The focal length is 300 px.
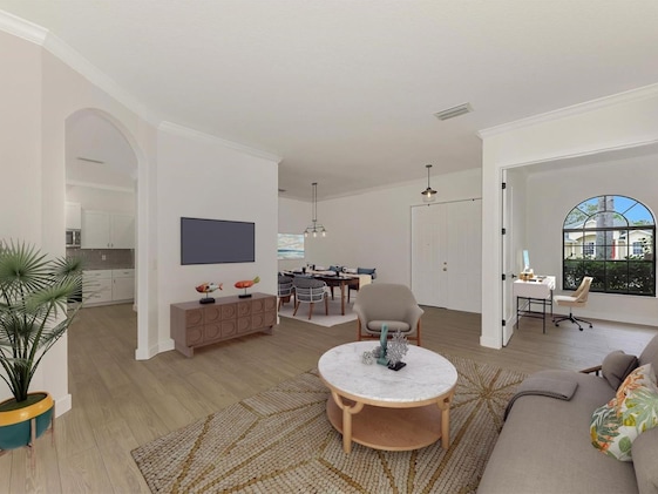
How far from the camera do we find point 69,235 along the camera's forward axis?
660 cm

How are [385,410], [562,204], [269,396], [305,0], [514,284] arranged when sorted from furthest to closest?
[562,204]
[514,284]
[269,396]
[385,410]
[305,0]

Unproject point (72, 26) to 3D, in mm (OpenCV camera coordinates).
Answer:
(-1907, -1640, 2280)

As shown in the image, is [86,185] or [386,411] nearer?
[386,411]

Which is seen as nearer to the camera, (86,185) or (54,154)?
(54,154)

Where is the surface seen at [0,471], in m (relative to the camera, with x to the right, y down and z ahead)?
(-2.01, 1.37, 1.89)

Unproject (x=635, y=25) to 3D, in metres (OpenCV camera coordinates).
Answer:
(2.25, -1.63, 2.16)

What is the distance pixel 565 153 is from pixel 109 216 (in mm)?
8661

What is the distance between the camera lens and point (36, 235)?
2339mm

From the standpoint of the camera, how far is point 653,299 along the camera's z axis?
5084 millimetres

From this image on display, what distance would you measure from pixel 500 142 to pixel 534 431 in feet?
12.0

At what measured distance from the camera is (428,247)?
704 centimetres

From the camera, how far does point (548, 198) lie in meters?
6.07

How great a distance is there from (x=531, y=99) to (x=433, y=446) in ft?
11.6

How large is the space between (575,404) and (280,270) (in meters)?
7.37

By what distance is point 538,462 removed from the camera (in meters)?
1.31

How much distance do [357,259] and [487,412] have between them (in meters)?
6.08

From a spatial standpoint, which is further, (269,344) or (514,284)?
(514,284)

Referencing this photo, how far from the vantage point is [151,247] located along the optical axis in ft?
12.6

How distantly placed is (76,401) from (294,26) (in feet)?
11.8

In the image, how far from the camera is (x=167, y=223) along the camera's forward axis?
404 cm

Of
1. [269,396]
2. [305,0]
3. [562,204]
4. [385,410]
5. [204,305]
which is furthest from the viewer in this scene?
[562,204]

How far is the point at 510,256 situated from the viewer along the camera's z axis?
448cm
